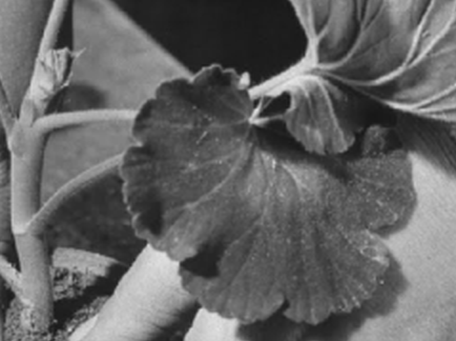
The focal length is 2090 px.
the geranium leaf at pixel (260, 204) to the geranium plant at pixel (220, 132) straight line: 2.1 centimeters
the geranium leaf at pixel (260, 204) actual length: 6.9 centimeters
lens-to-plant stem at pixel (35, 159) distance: 57.7 centimeters
